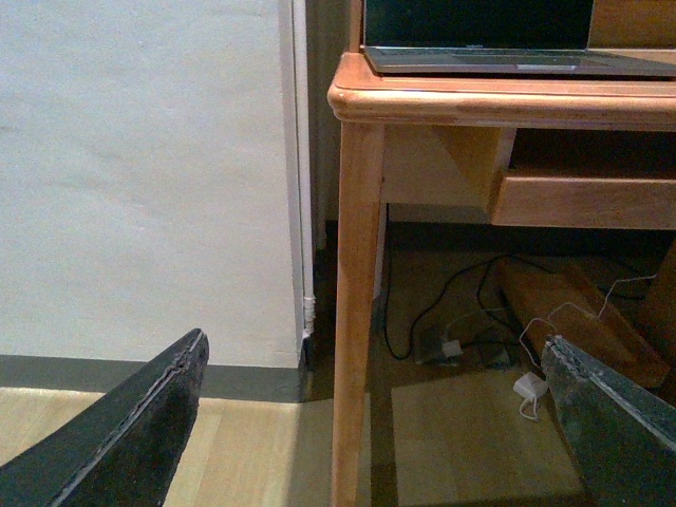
Still short of the desk leg at (362, 142) after the jaws advance 700 mm straight ahead? No.
